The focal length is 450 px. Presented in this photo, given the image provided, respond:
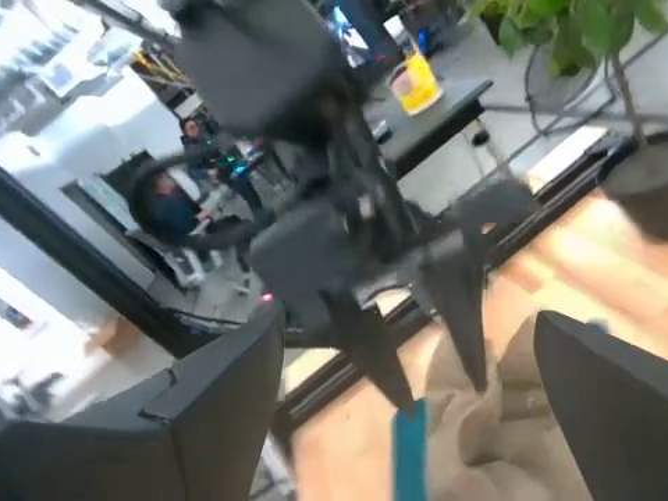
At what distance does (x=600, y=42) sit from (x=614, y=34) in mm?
12

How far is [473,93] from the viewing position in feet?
3.324

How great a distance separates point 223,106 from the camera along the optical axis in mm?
194

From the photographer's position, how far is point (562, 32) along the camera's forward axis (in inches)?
15.57

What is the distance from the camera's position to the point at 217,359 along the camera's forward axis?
0.251 feet

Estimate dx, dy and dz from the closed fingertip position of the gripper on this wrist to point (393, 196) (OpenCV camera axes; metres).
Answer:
(0.013, -0.048, 0.134)

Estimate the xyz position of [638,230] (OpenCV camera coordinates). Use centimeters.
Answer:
(38.9, -2.6, 54.3)

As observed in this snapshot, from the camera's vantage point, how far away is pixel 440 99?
112.0 cm

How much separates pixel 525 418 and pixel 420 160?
2.466 ft

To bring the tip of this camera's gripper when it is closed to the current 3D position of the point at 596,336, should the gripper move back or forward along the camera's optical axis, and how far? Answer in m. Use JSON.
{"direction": "back", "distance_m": 0.024}

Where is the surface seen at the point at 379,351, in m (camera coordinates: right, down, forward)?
(0.027, 0.061, 0.269)

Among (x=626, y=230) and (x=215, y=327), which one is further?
(x=215, y=327)

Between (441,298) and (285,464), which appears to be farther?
(285,464)

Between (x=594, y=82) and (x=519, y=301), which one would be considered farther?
(x=594, y=82)

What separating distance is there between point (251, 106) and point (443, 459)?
26.1cm

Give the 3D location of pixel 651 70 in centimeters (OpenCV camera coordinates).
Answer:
(207.0, -117.6, 275.0)

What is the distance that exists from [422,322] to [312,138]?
545mm

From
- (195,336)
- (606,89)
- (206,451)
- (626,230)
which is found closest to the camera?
(206,451)

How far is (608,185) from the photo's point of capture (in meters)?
0.536

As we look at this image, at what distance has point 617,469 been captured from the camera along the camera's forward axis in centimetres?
7.3

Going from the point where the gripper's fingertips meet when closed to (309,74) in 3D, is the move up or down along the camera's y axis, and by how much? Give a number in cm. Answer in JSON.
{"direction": "up", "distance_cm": 9.1}

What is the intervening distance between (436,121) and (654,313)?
674 mm

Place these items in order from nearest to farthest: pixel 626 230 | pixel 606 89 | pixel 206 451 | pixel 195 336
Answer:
pixel 206 451
pixel 626 230
pixel 195 336
pixel 606 89

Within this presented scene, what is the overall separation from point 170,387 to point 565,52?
18.18 inches

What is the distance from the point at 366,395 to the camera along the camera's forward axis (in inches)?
27.40

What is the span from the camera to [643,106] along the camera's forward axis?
2.500 m

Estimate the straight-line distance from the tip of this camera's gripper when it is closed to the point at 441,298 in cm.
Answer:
12.7
